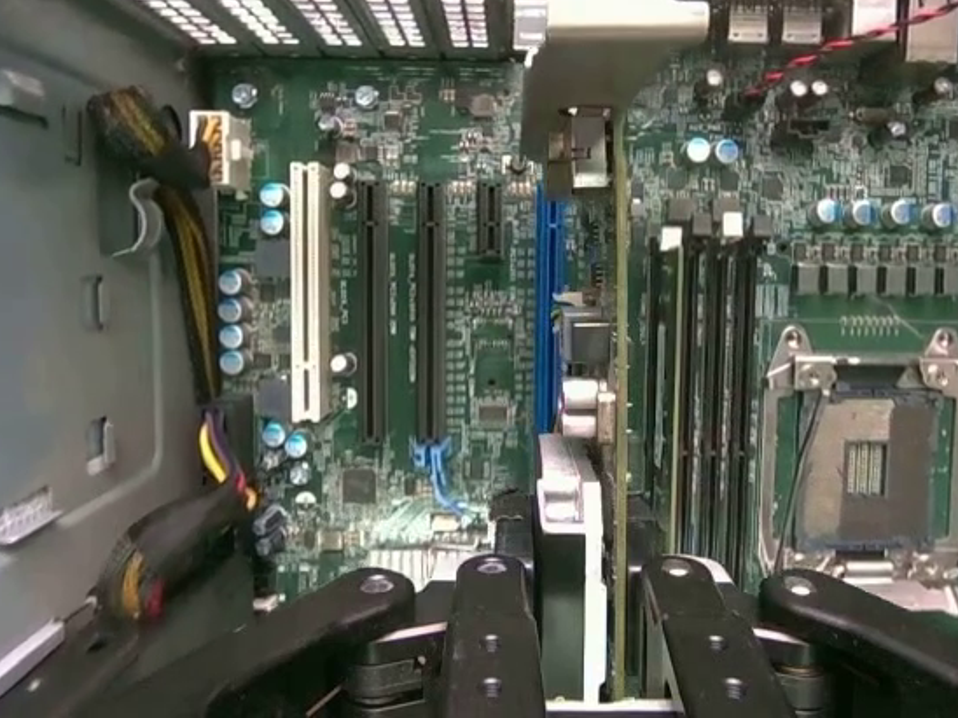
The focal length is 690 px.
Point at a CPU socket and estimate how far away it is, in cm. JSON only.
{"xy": [862, 463], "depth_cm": 24.8}
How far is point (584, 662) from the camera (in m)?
0.118
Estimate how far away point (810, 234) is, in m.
0.244
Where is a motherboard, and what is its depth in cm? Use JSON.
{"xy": [476, 336], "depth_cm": 24.3}
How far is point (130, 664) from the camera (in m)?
0.159
